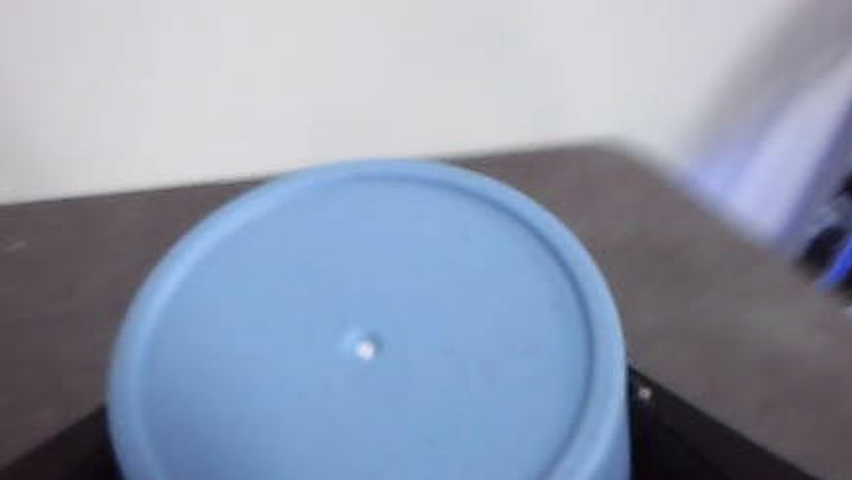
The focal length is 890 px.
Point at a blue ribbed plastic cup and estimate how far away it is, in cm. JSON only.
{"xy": [369, 430], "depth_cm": 8.8}
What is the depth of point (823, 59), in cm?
130.2
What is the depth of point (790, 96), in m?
1.319
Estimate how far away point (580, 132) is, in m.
1.104
